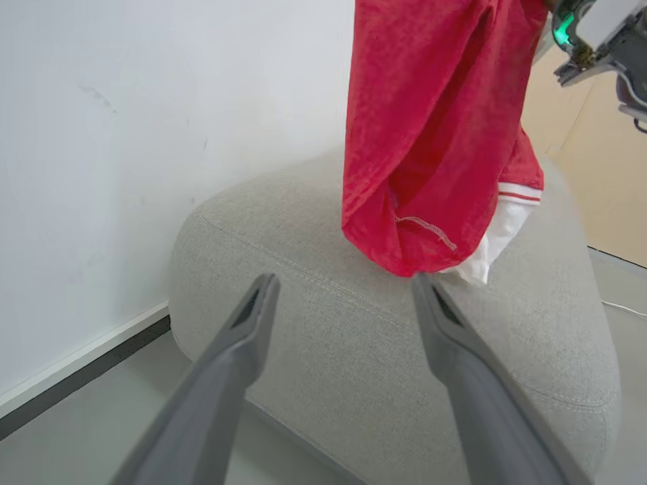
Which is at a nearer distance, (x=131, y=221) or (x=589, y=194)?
(x=131, y=221)

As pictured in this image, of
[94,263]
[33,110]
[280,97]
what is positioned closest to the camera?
[33,110]

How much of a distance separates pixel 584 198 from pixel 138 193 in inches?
63.65

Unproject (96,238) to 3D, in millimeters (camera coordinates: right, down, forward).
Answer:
(-318, -6, 468)

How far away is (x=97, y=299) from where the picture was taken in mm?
503

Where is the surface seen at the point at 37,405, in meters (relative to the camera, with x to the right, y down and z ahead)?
(-0.419, 0.238, 0.469)

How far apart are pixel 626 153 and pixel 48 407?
6.054ft

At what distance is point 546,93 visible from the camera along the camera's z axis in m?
1.292

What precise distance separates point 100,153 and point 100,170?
0.073ft

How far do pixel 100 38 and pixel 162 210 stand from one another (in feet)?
0.801

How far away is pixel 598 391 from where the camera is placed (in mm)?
282

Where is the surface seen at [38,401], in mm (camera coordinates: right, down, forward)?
(-417, 233, 469)

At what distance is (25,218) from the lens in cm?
38.4

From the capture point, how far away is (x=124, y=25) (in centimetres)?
39.6

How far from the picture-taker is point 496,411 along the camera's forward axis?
0.059 metres

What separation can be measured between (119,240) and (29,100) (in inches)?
8.28

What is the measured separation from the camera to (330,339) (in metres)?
0.336

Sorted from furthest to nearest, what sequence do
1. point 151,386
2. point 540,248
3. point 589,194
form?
point 589,194
point 151,386
point 540,248

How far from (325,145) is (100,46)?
0.594 m

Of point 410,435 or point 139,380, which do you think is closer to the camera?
point 410,435

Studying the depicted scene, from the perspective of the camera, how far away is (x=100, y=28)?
37.6 cm

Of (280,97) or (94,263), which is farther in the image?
(280,97)

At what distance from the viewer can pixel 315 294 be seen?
0.347m
